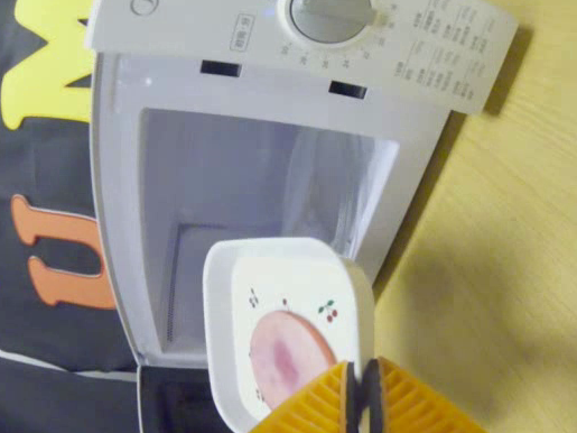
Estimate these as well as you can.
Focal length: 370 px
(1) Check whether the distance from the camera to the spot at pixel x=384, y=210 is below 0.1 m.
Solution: no
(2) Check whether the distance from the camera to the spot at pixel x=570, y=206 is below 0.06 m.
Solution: no
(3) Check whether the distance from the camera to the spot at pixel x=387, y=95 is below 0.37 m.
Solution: yes
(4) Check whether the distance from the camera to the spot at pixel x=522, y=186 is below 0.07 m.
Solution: no
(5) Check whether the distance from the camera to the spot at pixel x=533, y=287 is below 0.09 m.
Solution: no
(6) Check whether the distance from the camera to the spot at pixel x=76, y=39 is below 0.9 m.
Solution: yes
